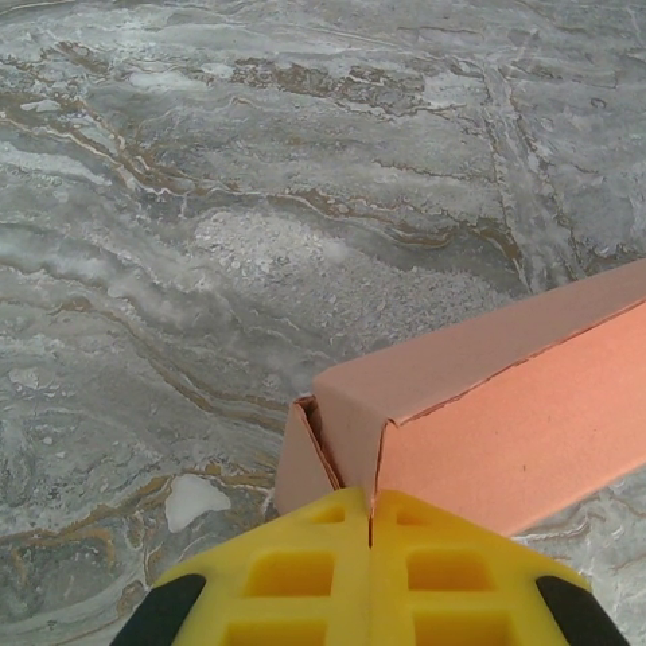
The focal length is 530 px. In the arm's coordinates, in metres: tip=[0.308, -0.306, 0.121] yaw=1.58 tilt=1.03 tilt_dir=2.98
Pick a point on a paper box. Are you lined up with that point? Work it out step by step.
Paper box: pixel (506, 413)
Where the gripper would land, going straight down: (288, 586)
Error right in the image ~ 0.034 m
Error up in the image ~ 0.027 m
Image right, in the arm's axes = (cos(yaw), sin(yaw)) = (cos(1.58), sin(1.58)) = (-0.009, 1.000)
Image up, in the arm's axes = (-sin(yaw), cos(yaw)) = (-1.000, -0.009)
Move = error right * image right + error up * image up = 0.034 * (-0.009, 1.000) + 0.027 * (-1.000, -0.009) = (-0.027, 0.034) m
New position = tip + move = (0.308, -0.306) + (-0.027, 0.034) = (0.281, -0.272) m
Length of the move = sqrt((-0.027)**2 + 0.034**2) = 0.043 m
Lined up (within 0.02 m)? 0.043 >= 0.02, so no
